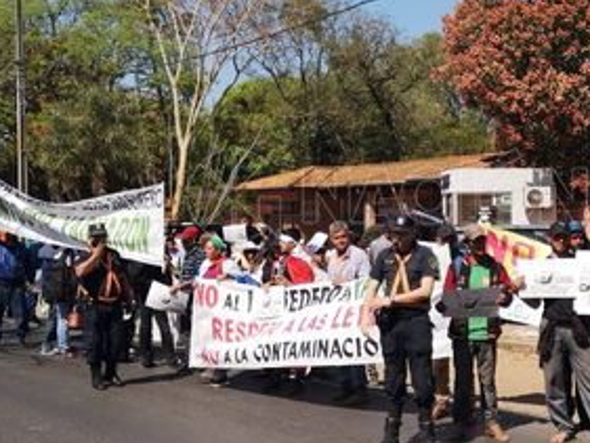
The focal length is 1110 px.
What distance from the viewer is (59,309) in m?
14.2

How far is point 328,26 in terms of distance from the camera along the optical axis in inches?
1947

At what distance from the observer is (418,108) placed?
50009mm

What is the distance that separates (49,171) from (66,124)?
2.66 metres

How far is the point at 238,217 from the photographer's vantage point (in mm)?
45222

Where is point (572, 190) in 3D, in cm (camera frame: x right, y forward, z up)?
(679, 2688, 77)

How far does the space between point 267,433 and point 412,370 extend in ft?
5.05

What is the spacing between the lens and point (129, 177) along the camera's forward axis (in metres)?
44.2

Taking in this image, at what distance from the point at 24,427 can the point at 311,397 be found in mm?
2917

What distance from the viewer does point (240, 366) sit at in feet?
36.8

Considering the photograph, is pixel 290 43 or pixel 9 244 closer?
pixel 9 244

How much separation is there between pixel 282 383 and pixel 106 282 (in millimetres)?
2094

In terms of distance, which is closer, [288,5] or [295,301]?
[295,301]

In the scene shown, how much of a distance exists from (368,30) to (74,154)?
582 inches

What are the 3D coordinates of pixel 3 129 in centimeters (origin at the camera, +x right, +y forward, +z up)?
(-1200, 4700, 383)

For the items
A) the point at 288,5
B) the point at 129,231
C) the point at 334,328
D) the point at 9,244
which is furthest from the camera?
the point at 288,5

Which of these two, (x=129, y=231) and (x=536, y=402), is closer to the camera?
(x=536, y=402)

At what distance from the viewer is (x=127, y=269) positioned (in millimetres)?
13182

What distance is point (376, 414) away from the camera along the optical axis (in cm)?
1005

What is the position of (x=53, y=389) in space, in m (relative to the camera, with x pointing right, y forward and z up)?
(-2.39, 11.36, -1.67)

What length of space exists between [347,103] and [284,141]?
10.8 ft

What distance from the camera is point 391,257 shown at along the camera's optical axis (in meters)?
8.41

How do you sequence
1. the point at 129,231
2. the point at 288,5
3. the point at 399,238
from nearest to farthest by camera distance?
the point at 399,238, the point at 129,231, the point at 288,5
